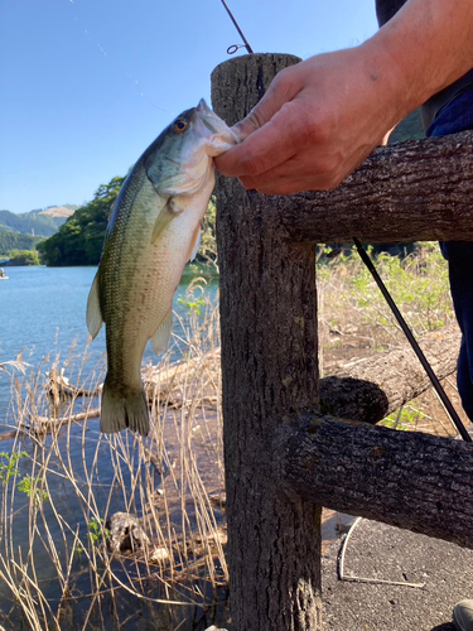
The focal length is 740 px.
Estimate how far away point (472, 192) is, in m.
0.605
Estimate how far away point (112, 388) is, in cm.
65.9
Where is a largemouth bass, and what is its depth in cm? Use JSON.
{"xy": [150, 256], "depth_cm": 61.3}
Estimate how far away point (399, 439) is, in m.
0.667
